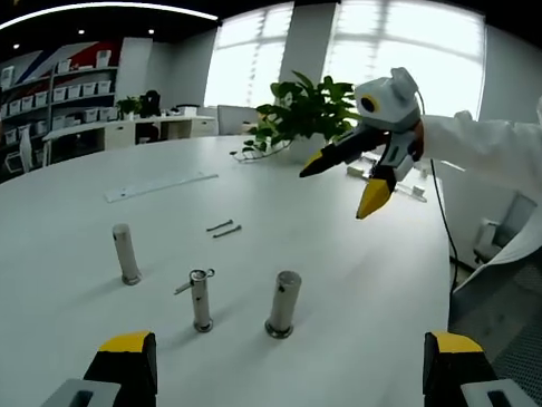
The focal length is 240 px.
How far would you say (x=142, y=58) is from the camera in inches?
154.83

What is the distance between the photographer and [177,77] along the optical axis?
443.2 centimetres

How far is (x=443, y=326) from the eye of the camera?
0.677 ft

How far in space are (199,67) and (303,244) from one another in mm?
4800

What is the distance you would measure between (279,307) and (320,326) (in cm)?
6.3

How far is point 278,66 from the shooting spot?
291.0 cm

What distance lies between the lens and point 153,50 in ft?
13.324

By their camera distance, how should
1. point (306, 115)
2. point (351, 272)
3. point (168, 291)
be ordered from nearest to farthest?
point (168, 291), point (351, 272), point (306, 115)

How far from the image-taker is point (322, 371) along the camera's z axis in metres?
0.158

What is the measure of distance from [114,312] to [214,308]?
4.22 inches

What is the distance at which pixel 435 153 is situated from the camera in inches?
10.40

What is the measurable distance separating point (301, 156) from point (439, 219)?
1.785 ft

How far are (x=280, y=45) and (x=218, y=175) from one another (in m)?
3.108

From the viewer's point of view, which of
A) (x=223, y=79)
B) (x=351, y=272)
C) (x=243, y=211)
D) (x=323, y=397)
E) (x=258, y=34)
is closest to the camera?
(x=323, y=397)

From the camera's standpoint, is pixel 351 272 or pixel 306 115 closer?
pixel 351 272

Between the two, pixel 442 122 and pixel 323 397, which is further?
pixel 442 122

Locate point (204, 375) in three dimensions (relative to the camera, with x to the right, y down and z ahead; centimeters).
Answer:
(-5.5, 13.2, 14.3)

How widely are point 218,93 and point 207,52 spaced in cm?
100.0

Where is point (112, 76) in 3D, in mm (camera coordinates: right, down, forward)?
(-3310, -2761, 3564)

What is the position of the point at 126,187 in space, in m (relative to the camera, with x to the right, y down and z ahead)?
(-0.328, -0.045, 0.466)

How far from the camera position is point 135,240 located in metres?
0.296

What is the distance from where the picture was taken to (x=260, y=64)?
3.093 meters

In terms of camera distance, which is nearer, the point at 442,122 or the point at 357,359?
the point at 357,359
